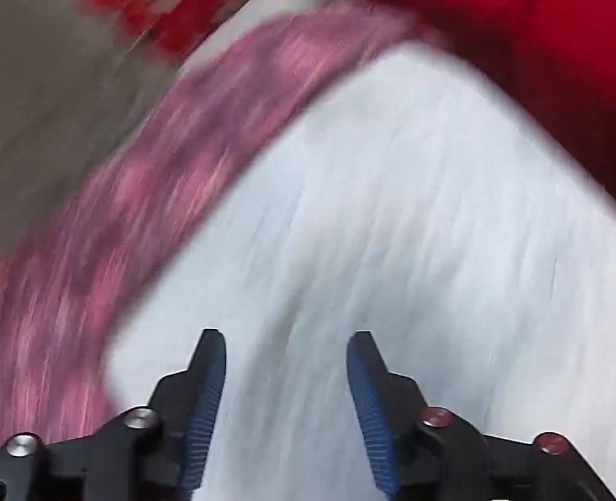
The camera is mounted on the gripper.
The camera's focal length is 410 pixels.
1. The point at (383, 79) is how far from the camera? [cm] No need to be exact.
24
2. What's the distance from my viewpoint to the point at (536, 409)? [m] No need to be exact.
0.13
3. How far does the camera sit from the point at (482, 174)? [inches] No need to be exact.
7
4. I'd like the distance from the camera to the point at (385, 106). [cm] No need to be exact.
23
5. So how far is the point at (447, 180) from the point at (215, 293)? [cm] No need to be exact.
14
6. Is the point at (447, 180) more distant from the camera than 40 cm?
No
